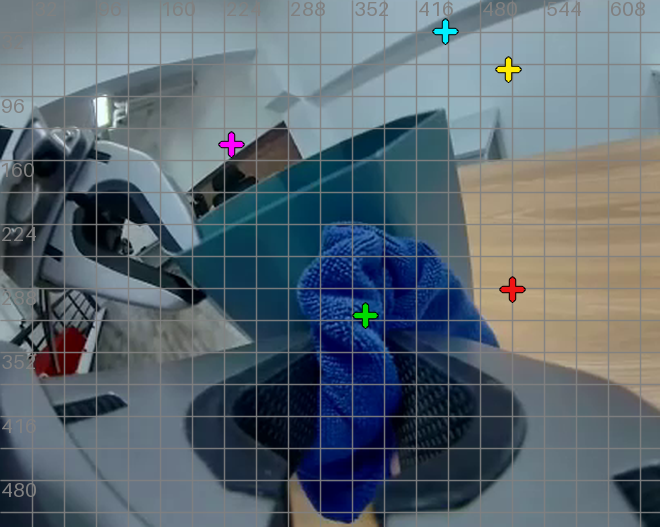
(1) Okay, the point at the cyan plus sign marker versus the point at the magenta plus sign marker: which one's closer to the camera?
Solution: Closer: the point at the cyan plus sign marker
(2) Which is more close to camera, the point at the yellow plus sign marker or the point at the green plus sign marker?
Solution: The point at the green plus sign marker, it seems.
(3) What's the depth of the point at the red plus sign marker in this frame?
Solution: Approximately 31.5 cm.
